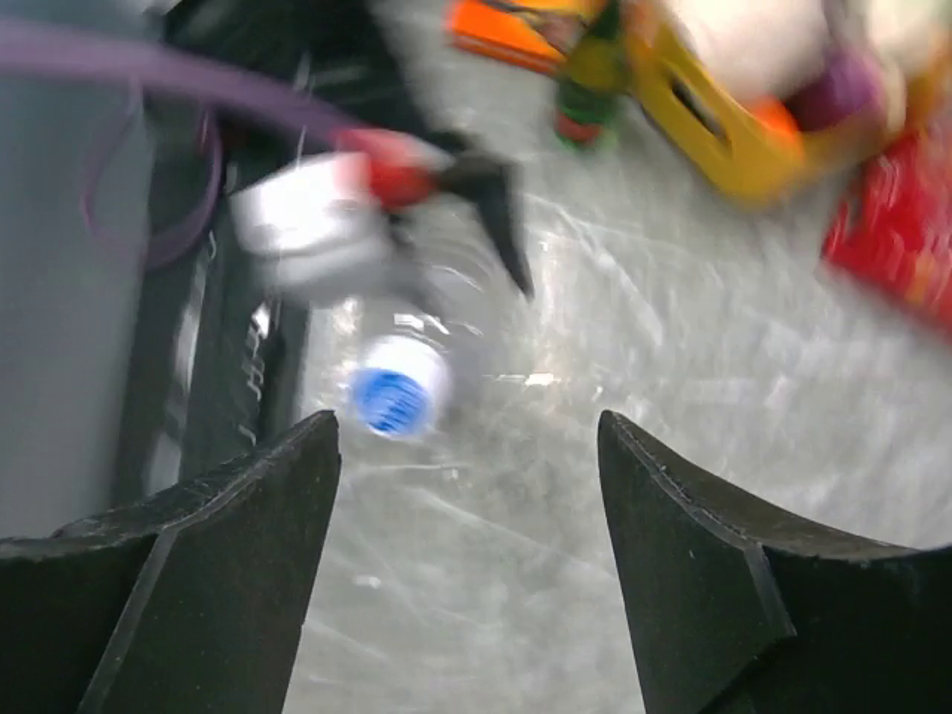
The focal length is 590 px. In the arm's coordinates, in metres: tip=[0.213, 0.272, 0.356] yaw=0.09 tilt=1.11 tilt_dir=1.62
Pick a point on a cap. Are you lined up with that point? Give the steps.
Cap: pixel (402, 386)
Spot straight below the gripper: (445, 473)
Gap right in the image ≈ -0.020 m
Gap up in the image ≈ 0.021 m
Image right, in the arm's axes = (cos(yaw), sin(yaw)) = (cos(0.09), sin(0.09)) = (0.996, 0.090)
Image up, in the arm's axes = (-sin(yaw), cos(yaw)) = (-0.090, 0.996)
Move = gap right × image right + gap up × image up = -0.020 × (0.996, 0.090) + 0.021 × (-0.090, 0.996) = (-0.022, 0.019) m
Goal = tip + move = (0.213, 0.272) + (-0.022, 0.019) = (0.191, 0.291) m
Distance to move = √((-0.022)² + 0.019²) = 0.029 m
Lined up (within 0.02 m)? 0.029 ≥ 0.02, so no
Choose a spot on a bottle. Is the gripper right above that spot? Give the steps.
Bottle: pixel (592, 78)
Spot straight below the gripper: (445, 473)
Gap right in the image ≈ 0.109 m
Gap up in the image ≈ 0.308 m
Image right, in the arm's axes = (cos(yaw), sin(yaw)) = (cos(0.09), sin(0.09)) = (0.996, 0.090)
Image up, in the arm's axes = (-sin(yaw), cos(yaw)) = (-0.090, 0.996)
Move = gap right × image right + gap up × image up = 0.109 × (0.996, 0.090) + 0.308 × (-0.090, 0.996) = (0.081, 0.317) m
Goal = tip + move = (0.213, 0.272) + (0.081, 0.317) = (0.294, 0.589) m
Distance to move = √(0.081² + 0.317²) = 0.327 m
Lined up (within 0.02 m)? 0.327 ≥ 0.02, so no
